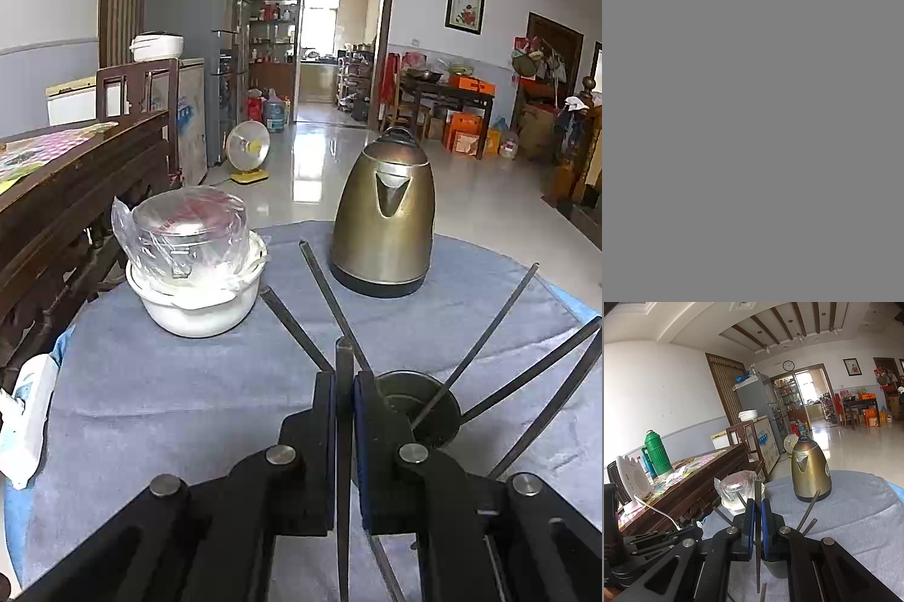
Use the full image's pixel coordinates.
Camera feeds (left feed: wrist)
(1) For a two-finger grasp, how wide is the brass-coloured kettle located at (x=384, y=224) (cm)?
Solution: 13.7 cm
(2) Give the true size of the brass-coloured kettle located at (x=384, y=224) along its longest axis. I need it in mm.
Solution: 251 mm
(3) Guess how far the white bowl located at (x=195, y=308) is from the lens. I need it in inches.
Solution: 14.7 in
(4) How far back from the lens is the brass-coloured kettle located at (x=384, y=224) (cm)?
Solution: 47.9 cm
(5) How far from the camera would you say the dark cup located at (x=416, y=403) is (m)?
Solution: 0.296 m
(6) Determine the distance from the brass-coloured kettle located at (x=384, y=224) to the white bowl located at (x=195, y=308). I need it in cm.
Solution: 26.0 cm
